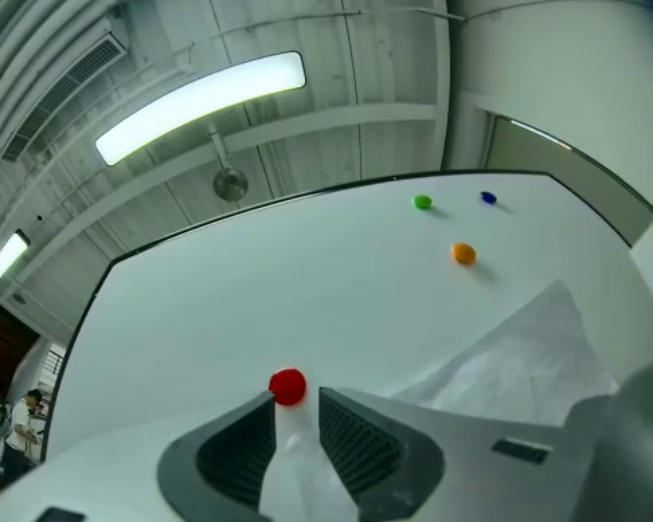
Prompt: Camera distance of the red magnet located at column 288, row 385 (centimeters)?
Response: I'd say 13.2 cm.

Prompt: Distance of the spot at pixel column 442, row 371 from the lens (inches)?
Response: Looks like 5.2 in.

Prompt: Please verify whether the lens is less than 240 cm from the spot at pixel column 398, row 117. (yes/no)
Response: Yes.

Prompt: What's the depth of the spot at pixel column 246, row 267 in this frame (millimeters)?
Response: Approximately 241 mm.

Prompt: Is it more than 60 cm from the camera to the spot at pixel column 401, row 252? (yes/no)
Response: No.

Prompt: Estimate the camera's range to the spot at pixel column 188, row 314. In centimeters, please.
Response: About 19.5 cm from the camera.

